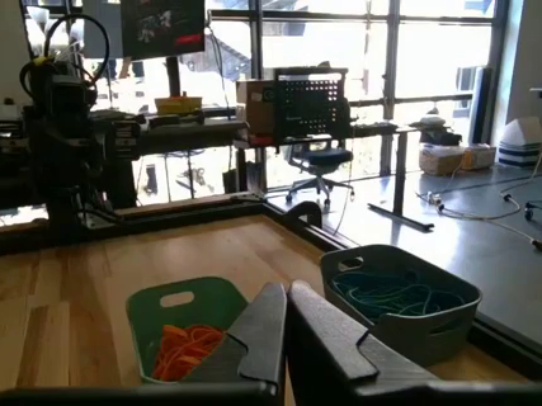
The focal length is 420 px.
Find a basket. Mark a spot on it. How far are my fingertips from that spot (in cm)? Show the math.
Where the fingertips would meet: pixel (290, 299), depth ≈ 10.9 cm
Basket: pixel (427, 338), depth ≈ 34.7 cm
Forward = object depth - fingertip depth = 34.7 - 10.9 = 23.8 cm
Right of the fingertips ≈ 13.8 cm
Down from the fingertips ≈ 7.3 cm
Total distance = √(forward² + right² + down²) = √(23.8² + 13.8² + 7.3²) = 28.5 cm
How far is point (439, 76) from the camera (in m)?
4.40
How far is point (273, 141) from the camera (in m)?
2.45
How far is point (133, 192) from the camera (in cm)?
109.1
